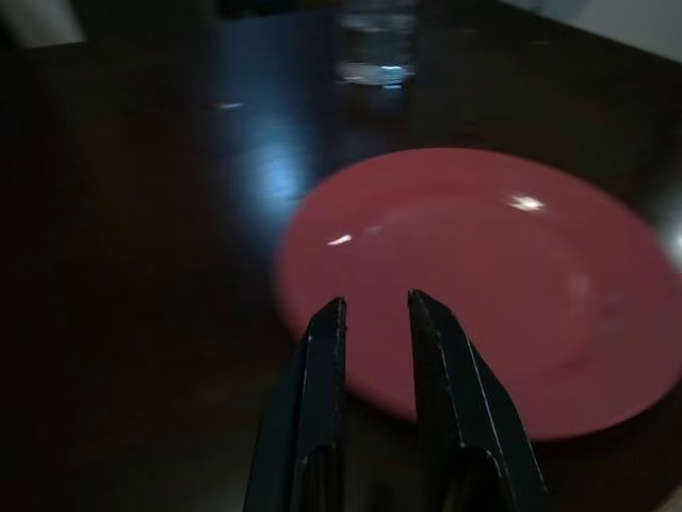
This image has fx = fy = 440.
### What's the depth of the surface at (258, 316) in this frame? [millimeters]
about 224 millimeters

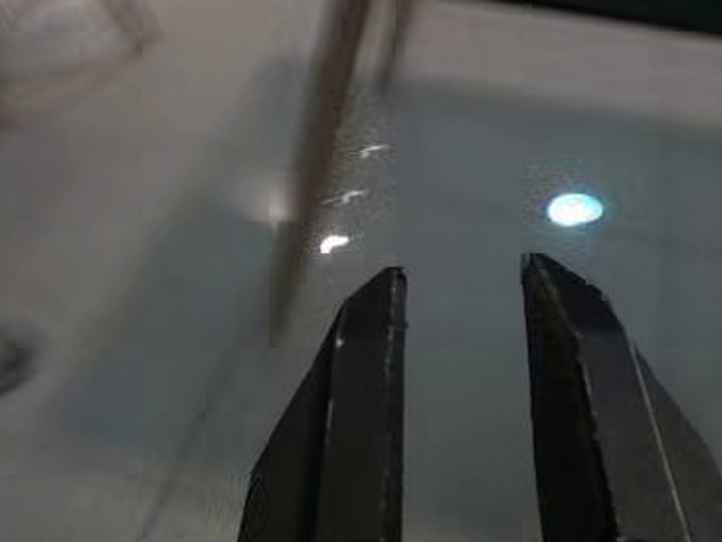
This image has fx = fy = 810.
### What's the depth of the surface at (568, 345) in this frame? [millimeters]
about 85 millimeters

